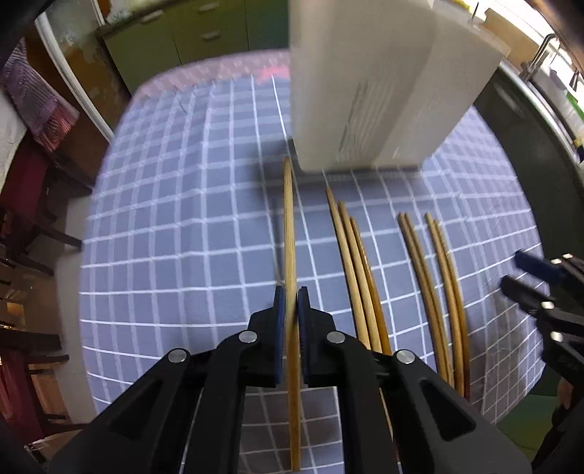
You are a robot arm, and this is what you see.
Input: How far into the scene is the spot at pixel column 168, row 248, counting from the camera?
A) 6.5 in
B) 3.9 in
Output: A
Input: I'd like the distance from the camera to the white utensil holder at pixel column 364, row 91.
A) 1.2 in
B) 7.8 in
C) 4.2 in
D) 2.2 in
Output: C
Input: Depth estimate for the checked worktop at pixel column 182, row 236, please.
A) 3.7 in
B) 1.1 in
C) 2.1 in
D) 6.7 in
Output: D
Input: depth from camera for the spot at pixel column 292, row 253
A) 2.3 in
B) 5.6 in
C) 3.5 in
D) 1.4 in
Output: B
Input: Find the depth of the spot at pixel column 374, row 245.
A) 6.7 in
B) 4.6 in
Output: A
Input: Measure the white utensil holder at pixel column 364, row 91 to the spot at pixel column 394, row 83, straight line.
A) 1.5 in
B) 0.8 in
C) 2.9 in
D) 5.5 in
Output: B
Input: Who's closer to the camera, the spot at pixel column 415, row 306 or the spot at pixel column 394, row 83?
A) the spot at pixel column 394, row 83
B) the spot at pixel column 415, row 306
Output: A
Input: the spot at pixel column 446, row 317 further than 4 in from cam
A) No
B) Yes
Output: B
